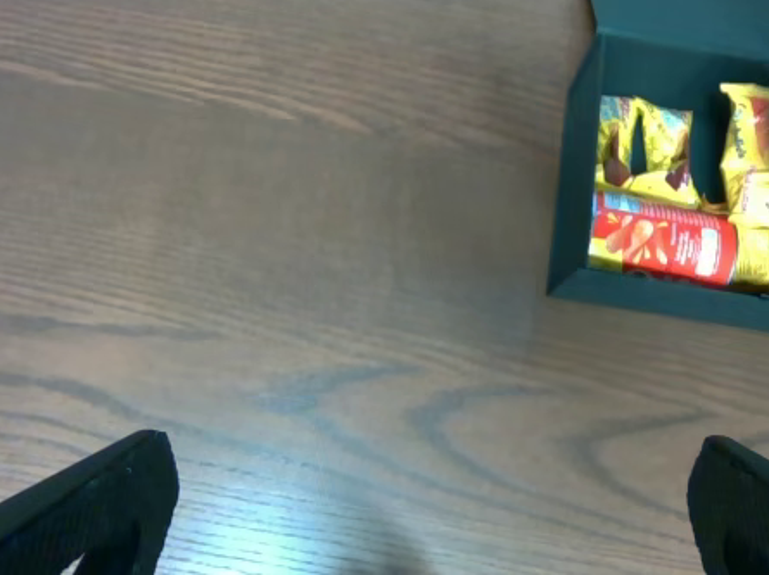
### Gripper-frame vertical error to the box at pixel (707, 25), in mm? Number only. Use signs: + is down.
-50

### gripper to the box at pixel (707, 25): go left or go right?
right

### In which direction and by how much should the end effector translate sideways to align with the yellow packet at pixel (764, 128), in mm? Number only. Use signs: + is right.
234

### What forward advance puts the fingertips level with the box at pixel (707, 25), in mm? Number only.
392

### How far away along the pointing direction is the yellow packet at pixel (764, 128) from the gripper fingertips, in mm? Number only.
322

